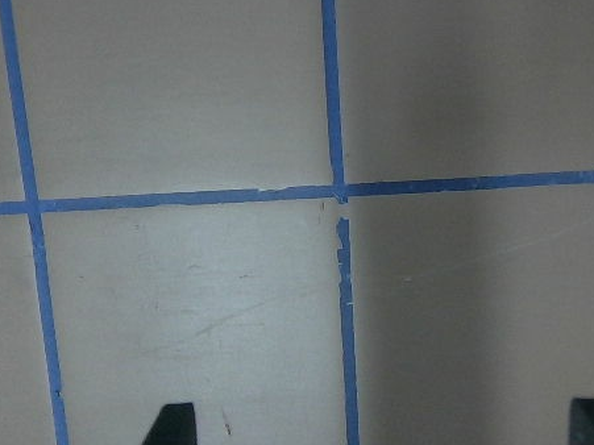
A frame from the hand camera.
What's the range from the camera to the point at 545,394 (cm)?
Approx. 49.2 centimetres
